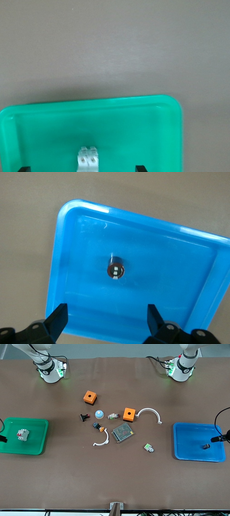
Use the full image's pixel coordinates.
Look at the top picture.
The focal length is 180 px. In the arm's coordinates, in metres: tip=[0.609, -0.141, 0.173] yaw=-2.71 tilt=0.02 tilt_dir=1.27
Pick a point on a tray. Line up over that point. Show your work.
Tray: at (84, 104)
Spot straight below the gripper: (89, 124)
Offset right in the image ≈ -0.006 m
Offset up in the image ≈ 0.041 m
Image right, in the arm's axes = (cos(yaw), sin(yaw)) = (cos(-2.71), sin(-2.71)) = (-0.908, -0.418)
Image up, in the arm's axes = (-sin(yaw), cos(yaw)) = (0.418, -0.908)
Move = offset right · image right + offset up · image up = -0.006 · (-0.908, -0.418) + 0.041 · (0.418, -0.908) = (0.023, -0.035) m
Target = tip + move = (0.609, -0.141) + (0.023, -0.035) = (0.632, -0.176) m
Distance to move = √(0.023² + (-0.035)²) = 0.042 m
Lined up to begin with (within 0.02 m)? 0.042 ≥ 0.02, so no
